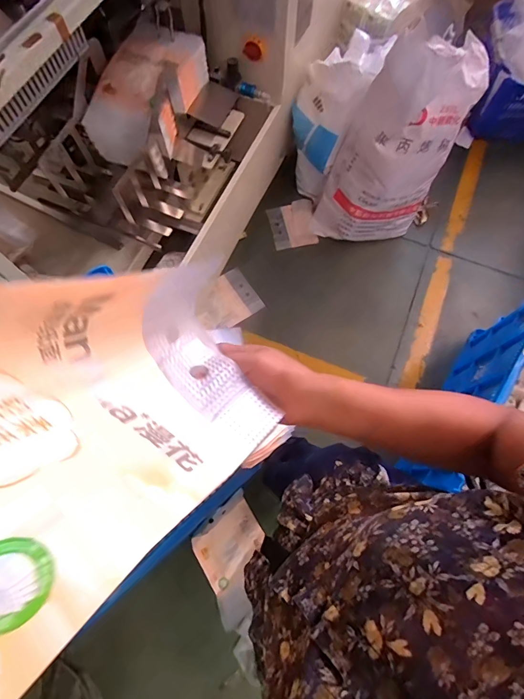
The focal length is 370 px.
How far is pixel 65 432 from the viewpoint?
0.238 metres

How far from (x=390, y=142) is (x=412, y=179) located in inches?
6.99

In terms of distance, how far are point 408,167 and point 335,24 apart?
0.785 metres

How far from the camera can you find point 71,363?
11.30 inches

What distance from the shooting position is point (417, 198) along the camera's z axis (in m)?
1.440

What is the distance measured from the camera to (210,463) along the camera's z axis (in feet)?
0.936

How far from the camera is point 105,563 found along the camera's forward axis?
186 millimetres

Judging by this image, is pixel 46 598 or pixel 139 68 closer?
pixel 46 598

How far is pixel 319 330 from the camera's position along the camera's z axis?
1.708 meters

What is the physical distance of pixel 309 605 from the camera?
28.7 cm

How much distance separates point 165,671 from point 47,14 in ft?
5.676

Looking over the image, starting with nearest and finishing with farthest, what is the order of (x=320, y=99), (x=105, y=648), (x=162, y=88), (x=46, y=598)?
(x=46, y=598)
(x=162, y=88)
(x=105, y=648)
(x=320, y=99)

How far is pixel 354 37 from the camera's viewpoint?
1.294 meters

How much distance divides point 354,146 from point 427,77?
33.6 cm

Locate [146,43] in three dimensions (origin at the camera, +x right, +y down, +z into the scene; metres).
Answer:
(-0.353, -0.934, 1.124)

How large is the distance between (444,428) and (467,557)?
0.165 metres

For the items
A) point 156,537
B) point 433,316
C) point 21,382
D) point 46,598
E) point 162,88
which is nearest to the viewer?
point 46,598

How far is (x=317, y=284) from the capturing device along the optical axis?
65.02 inches

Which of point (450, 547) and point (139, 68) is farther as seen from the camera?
point (139, 68)

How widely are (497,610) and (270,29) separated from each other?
58.49 inches

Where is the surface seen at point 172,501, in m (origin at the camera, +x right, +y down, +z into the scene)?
(-0.056, 0.094, 0.229)

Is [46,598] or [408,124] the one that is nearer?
[46,598]

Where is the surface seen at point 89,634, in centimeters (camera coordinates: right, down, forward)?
(-53.5, 88.1, 114.0)
